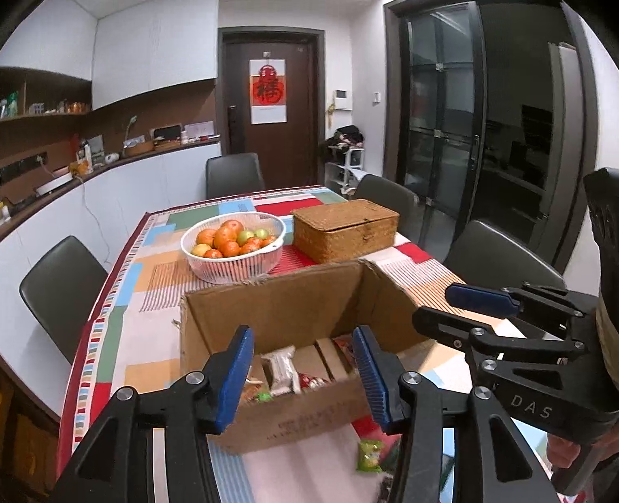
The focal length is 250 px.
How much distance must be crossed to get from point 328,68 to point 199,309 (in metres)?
2.44

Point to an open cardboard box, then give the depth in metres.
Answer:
[301,308], 0.316 metres

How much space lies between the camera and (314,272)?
0.972 ft

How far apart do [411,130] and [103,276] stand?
2091 millimetres

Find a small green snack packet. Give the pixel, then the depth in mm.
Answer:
(368, 455), 208 mm

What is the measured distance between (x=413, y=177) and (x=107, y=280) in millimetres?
1973

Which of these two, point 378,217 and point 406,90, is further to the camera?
point 406,90

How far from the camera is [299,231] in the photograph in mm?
622

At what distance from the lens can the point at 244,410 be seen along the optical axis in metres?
0.15

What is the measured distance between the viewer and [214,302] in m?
0.27

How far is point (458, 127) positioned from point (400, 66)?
2.421 ft

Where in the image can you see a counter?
(43,203)

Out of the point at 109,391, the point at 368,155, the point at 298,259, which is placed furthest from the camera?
the point at 368,155

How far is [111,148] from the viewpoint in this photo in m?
1.50

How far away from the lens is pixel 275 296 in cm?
29.1

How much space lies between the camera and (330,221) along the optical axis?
0.58 m

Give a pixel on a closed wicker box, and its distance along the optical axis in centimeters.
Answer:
(346,227), 55.8 centimeters

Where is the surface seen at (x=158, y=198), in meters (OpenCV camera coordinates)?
(-1.170, -0.432, 1.651)

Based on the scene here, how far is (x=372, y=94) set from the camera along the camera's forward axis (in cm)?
178.0

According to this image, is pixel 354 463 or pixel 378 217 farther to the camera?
pixel 378 217

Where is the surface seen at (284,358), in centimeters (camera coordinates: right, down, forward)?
(-3.4, 14.4, 31.3)
